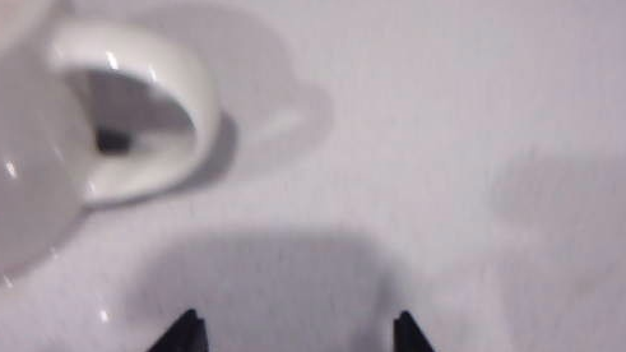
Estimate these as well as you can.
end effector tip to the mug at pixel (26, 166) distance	11.7 cm.
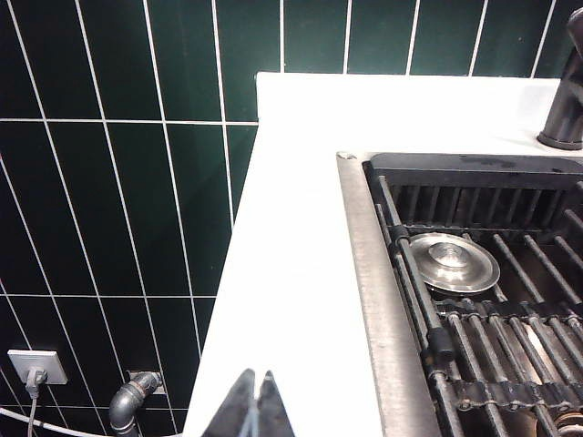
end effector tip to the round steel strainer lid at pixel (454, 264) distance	30.4 cm.
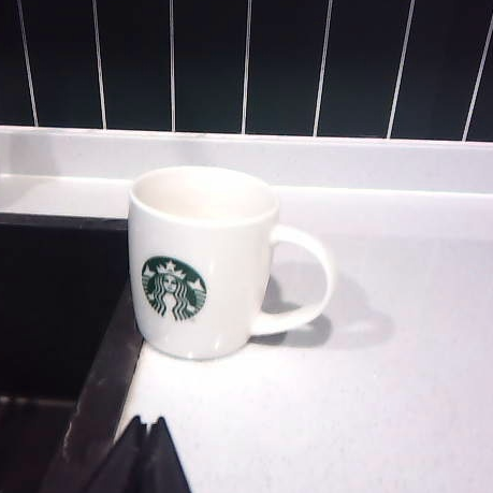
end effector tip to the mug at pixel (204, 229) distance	15.7 cm.
